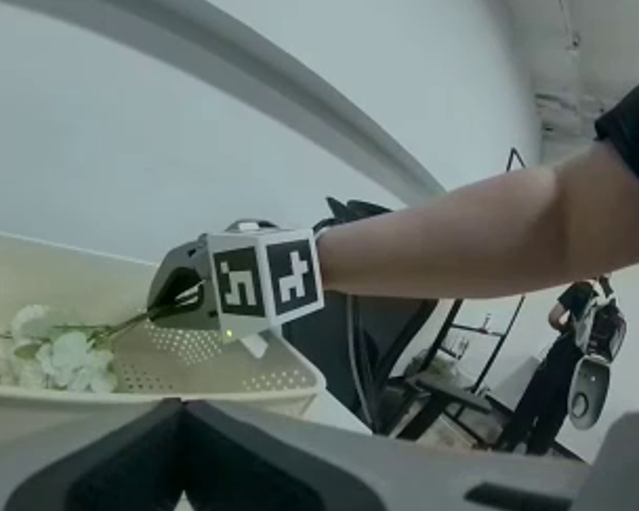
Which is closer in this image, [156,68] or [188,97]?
[156,68]

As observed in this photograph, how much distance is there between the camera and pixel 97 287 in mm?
321

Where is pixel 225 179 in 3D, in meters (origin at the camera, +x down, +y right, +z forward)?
(-0.254, -0.296, 1.006)

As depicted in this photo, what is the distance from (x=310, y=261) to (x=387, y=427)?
1215 mm

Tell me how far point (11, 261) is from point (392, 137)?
55.60 inches

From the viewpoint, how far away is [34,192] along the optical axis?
58.3cm

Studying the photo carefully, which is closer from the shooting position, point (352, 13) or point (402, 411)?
point (352, 13)

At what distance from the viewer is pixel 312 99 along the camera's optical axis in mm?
1164

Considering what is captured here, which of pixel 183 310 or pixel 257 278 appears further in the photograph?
pixel 183 310

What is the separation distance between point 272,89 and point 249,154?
24.3cm

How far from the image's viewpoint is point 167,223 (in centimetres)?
90.1

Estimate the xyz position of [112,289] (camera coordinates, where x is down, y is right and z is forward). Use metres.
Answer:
(0.045, -0.252, 0.336)

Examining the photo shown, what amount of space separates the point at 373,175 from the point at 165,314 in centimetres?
139.3

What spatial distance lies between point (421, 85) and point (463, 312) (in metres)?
1.108

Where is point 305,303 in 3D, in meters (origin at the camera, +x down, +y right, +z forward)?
(0.039, -0.010, 0.265)

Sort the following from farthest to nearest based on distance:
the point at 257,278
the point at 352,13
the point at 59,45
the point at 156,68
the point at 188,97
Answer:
the point at 352,13 → the point at 188,97 → the point at 156,68 → the point at 59,45 → the point at 257,278

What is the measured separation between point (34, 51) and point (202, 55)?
48.4 centimetres

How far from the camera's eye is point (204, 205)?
0.979m

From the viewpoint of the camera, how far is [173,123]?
0.816m

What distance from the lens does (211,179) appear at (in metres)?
0.966

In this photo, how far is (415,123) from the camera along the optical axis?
149.3 cm

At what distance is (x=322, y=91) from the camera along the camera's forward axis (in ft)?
3.614

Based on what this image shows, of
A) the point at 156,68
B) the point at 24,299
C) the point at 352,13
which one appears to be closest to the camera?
the point at 24,299
